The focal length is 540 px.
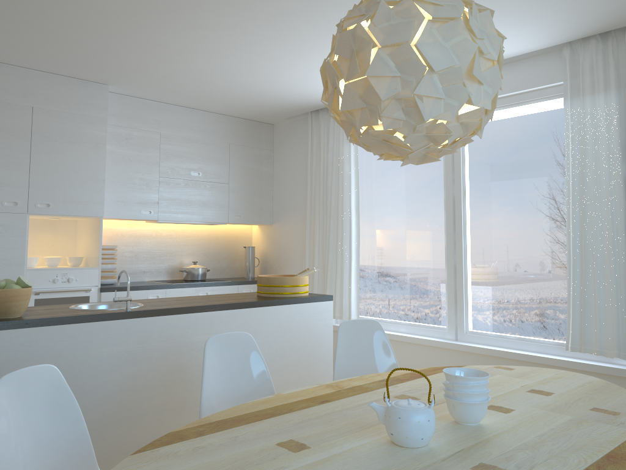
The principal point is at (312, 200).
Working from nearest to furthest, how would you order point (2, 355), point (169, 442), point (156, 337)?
point (169, 442) → point (2, 355) → point (156, 337)

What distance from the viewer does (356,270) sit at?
5.09 meters

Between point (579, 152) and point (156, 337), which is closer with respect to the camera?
point (156, 337)

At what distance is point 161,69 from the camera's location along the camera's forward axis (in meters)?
4.32

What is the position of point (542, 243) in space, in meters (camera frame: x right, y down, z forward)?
(1.68, 0.31, 3.95)

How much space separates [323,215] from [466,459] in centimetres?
404

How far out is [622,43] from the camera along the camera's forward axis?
11.6ft

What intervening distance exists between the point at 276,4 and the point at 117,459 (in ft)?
8.63

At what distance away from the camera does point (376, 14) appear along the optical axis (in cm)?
169

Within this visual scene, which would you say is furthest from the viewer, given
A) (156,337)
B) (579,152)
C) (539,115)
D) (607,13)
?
(539,115)

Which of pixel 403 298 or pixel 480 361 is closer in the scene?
pixel 480 361

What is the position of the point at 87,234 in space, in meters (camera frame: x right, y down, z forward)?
(-2.02, 0.30, 4.84)

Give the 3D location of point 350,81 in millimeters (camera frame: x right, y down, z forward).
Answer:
(122, -389, 1761)

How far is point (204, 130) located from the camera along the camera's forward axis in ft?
18.4

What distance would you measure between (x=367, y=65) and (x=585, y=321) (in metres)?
2.69

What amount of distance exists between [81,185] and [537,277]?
3.69 meters

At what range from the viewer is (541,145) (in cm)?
400

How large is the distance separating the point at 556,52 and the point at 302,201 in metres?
2.87

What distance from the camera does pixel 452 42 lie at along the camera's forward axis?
65.2 inches

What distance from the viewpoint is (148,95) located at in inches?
198

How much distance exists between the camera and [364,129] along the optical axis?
6.04ft

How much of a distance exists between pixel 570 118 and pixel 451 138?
235 cm

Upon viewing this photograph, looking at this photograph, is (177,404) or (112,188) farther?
(112,188)
